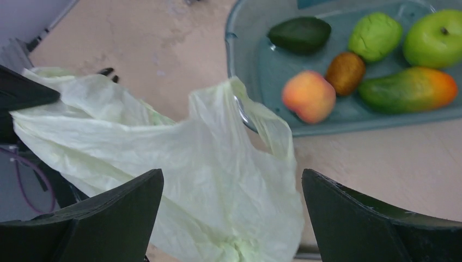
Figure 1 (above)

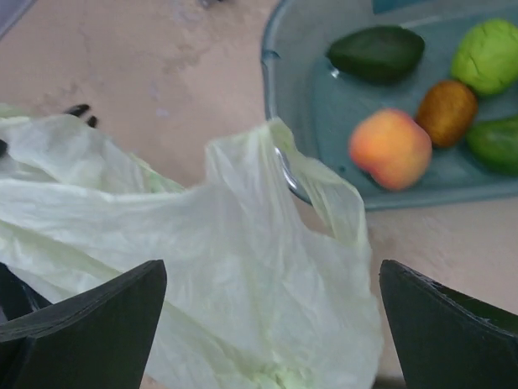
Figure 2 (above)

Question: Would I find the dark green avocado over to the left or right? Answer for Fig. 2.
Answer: right

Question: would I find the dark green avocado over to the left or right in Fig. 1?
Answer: right

